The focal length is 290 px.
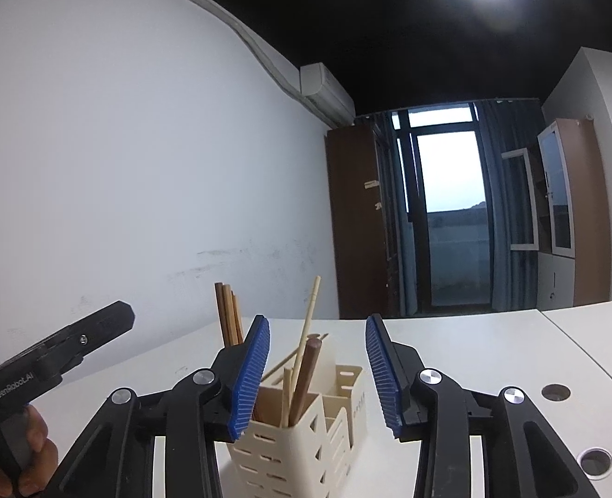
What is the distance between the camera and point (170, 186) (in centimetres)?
94.3

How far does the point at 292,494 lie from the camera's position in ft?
0.509

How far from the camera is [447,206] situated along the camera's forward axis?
2701mm

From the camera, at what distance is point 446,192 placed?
8.825 feet

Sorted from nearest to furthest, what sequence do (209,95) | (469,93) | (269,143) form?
(209,95), (269,143), (469,93)

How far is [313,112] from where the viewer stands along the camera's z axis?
6.977ft

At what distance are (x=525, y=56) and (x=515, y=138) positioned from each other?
909 mm

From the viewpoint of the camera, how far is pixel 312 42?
1.758 metres

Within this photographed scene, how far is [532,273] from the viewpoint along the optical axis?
2057 mm

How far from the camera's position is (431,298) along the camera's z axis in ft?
9.324

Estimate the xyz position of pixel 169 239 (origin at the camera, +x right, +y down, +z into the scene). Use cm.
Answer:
(-48.4, -3.8, 93.1)

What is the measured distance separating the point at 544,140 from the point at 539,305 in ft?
4.749

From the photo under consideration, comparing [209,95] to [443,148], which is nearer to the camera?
[209,95]

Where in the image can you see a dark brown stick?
(307, 379)

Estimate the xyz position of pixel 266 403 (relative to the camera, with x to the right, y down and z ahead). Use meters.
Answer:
(-0.032, 0.119, 0.197)

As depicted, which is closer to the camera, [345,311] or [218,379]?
[218,379]

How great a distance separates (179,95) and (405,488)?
1.322 metres

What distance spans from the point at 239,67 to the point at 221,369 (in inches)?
64.51
